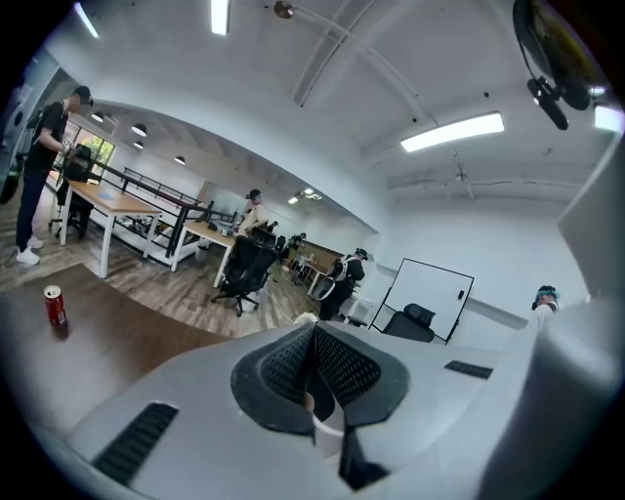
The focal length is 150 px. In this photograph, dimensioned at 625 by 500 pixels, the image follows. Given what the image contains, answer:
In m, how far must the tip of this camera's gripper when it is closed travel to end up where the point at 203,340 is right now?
0.51

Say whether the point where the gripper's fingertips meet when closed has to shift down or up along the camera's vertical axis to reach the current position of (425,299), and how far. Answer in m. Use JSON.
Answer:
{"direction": "down", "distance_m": 0.674}

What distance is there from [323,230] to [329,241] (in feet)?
2.59

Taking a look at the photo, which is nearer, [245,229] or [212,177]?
[245,229]

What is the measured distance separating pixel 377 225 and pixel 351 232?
49.89 inches

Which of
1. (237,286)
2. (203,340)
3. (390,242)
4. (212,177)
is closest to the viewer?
(203,340)

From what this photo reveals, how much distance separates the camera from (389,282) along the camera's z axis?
265.5 centimetres

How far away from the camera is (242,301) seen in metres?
2.00

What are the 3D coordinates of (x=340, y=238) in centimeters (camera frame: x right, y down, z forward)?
(85.7, -34.1, 457.3)

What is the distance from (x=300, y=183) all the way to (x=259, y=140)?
37.26 inches

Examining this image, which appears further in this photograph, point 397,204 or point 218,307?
point 397,204

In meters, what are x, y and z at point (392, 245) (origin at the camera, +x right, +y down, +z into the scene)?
(1.629, -0.082, 2.823)

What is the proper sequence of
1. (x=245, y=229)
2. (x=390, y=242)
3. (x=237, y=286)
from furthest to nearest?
(x=390, y=242)
(x=245, y=229)
(x=237, y=286)

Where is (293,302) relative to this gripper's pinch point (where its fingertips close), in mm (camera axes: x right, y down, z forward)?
(-404, 1009, 2736)

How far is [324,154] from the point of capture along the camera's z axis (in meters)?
2.26

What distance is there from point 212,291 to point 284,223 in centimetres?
420.3

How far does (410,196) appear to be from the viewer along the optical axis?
8.980 feet

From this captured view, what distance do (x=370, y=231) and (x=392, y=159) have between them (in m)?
1.61

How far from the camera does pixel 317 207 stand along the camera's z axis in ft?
18.56

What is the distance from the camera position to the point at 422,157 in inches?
72.74

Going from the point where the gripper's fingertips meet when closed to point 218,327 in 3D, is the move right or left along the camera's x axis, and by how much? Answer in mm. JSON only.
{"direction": "left", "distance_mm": 986}

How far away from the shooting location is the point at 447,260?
179.6 cm

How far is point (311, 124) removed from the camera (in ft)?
6.76

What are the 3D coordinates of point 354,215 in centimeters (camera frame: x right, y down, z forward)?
(79.1, -66.5, 275.3)

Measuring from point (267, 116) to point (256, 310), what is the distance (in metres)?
2.97

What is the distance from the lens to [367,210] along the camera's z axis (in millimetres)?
2806
